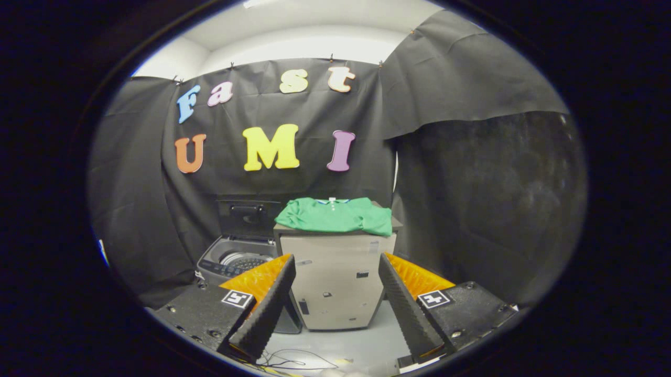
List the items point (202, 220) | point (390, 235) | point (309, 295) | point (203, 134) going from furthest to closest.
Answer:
1. point (202, 220)
2. point (203, 134)
3. point (309, 295)
4. point (390, 235)

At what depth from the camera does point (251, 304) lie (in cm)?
6.1

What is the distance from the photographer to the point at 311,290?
0.510 meters

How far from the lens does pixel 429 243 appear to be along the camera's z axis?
2.421ft

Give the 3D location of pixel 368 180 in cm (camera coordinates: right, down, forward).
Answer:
(18.2, -7.0, 107.0)

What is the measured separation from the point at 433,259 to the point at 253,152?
1240mm

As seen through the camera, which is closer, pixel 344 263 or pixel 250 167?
pixel 344 263

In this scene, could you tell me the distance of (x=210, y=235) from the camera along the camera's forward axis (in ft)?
3.285

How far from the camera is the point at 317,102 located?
0.930 m

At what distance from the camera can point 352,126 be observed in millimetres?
1004

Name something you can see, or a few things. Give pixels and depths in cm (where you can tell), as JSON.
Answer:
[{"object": "thin cable", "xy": [293, 361]}, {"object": "pale cabinet", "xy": [335, 283], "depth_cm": 50.6}, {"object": "washer", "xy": [236, 259], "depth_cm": 65.9}, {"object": "floor", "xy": [341, 345]}, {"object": "shirt", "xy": [335, 215], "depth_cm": 52.2}]

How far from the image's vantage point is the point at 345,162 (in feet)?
3.476

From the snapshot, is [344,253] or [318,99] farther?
[318,99]

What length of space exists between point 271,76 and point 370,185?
112.3 cm

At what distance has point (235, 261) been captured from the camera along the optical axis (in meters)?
0.641

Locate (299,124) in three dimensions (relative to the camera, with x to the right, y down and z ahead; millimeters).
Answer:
(-251, -464, 949)

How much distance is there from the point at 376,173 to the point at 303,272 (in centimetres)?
78.8

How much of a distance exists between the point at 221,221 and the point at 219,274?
0.341 m
